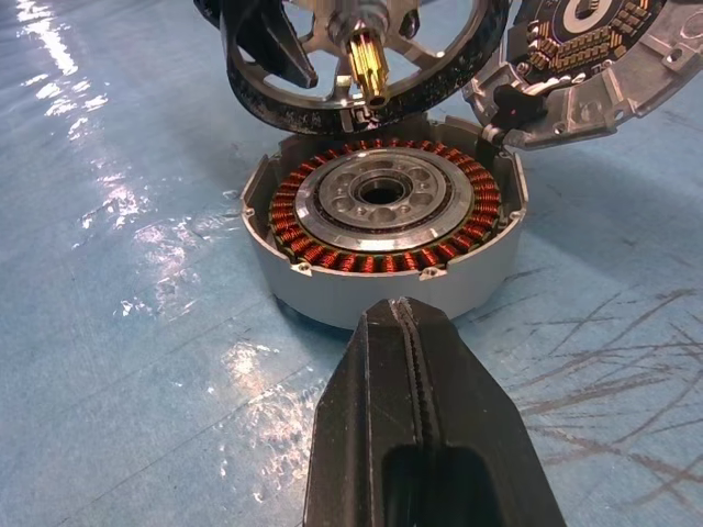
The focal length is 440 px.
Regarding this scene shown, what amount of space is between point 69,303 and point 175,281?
4.3 cm

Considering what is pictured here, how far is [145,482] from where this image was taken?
0.384 ft

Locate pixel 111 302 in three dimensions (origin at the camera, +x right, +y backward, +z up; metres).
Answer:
(-0.091, -0.167, -0.015)

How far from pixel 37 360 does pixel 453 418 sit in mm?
152

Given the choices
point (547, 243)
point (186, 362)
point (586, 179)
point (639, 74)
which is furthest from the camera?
point (586, 179)

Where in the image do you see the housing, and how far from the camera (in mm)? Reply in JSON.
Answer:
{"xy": [379, 198], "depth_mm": 156}

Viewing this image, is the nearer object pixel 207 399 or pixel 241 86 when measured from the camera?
pixel 207 399

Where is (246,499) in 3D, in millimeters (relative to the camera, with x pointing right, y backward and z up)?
(-26, -112, -61)

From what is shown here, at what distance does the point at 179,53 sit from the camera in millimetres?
369

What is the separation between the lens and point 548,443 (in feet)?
0.376

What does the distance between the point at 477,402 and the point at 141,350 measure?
0.407 ft

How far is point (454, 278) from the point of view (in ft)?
0.374

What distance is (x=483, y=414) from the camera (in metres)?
0.063

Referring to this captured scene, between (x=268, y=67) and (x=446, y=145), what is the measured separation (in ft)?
0.248

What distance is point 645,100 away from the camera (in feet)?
0.385

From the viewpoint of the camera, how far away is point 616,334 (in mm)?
134

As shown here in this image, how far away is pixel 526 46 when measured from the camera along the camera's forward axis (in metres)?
0.154

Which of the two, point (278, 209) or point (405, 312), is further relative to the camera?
point (278, 209)
